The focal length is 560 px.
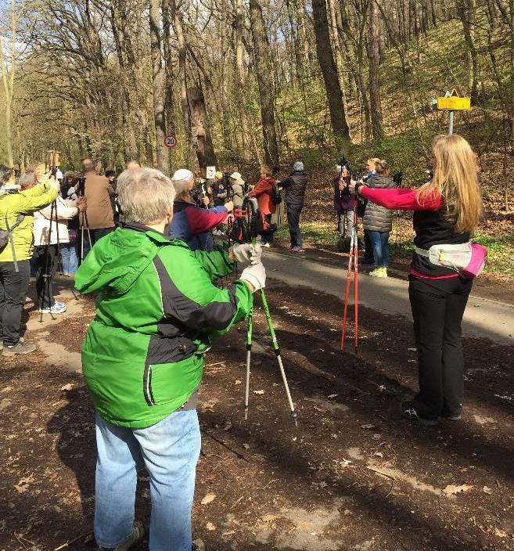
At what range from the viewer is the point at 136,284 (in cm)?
247

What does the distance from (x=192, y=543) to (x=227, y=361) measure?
2.98 meters

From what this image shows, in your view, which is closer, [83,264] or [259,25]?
[83,264]

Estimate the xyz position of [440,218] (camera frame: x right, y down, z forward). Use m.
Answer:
(1.38, -0.43, 4.18)

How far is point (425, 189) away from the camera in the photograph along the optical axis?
4109mm

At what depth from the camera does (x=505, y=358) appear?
235 inches

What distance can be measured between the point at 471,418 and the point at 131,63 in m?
30.4

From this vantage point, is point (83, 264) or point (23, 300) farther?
point (23, 300)

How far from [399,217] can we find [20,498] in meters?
12.5

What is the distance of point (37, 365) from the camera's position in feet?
20.7

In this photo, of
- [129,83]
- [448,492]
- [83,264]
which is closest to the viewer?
[83,264]

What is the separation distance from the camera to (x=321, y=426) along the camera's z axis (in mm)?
4512

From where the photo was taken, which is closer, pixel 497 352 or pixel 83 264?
pixel 83 264

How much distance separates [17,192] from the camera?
653 centimetres

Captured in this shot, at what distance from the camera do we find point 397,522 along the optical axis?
11.0ft

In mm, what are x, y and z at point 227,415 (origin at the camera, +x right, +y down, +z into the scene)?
(-256, 1207, 4777)

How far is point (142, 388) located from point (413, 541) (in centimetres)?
185

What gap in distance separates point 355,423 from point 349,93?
24701 mm

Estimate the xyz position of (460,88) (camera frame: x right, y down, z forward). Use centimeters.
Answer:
(624, -575, 1706)

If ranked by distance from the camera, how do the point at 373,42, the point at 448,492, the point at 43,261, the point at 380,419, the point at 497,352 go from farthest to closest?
the point at 373,42
the point at 43,261
the point at 497,352
the point at 380,419
the point at 448,492

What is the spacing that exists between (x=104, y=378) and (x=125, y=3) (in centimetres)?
3129

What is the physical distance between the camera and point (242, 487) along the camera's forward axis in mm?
3742

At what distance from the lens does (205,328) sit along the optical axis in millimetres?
2566
